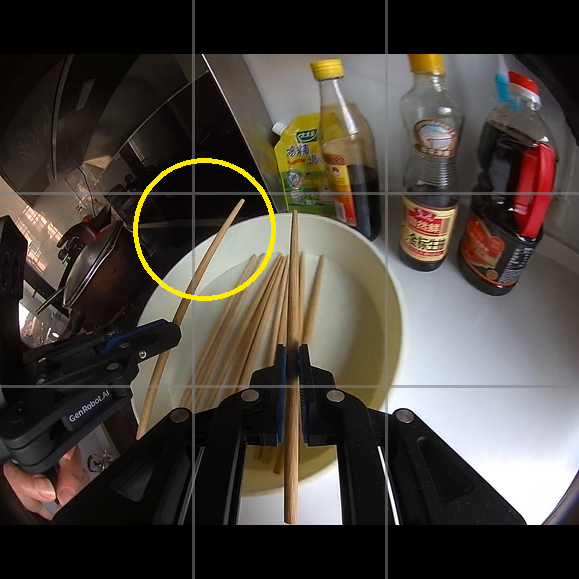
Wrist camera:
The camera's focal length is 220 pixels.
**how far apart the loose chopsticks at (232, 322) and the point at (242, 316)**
15 millimetres

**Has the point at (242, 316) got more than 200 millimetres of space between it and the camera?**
Yep

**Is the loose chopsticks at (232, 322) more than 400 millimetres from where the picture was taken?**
Nope

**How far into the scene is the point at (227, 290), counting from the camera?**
292 millimetres

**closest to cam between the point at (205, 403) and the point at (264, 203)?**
The point at (205, 403)

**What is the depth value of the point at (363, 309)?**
219 millimetres

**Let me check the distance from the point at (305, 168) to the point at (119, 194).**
1449 millimetres

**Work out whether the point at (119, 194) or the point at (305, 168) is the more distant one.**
The point at (119, 194)

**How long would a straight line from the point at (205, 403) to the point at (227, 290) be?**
149 millimetres

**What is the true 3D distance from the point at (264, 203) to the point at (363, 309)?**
257 millimetres

